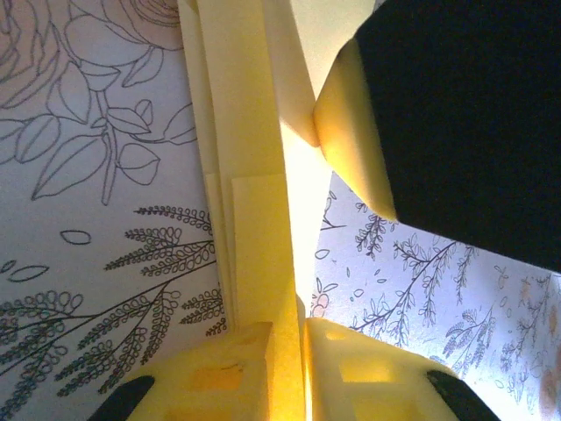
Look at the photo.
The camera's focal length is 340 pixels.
Q: Are my finger tips less than 7 cm off from the folded paper near column 250, row 220? Yes or no?
A: yes
Q: Lateral offset direction of the dark block near column 473, row 115 relative to the TCP: left or right?
A: right
Q: you need to point at the dark block near column 473, row 115 - up or down in your camera picture?
A: up
Q: please estimate depth for the dark block near column 473, row 115
[centimeters] Round it.
A: 5
